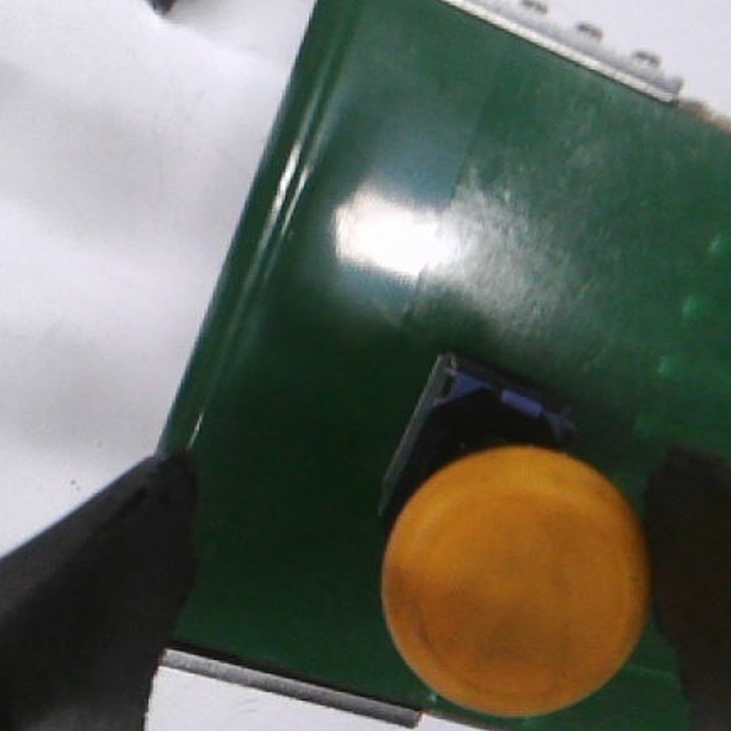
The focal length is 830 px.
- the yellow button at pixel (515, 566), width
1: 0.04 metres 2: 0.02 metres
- 1
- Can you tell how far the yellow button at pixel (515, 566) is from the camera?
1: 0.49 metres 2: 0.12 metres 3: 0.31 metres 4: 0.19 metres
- 2
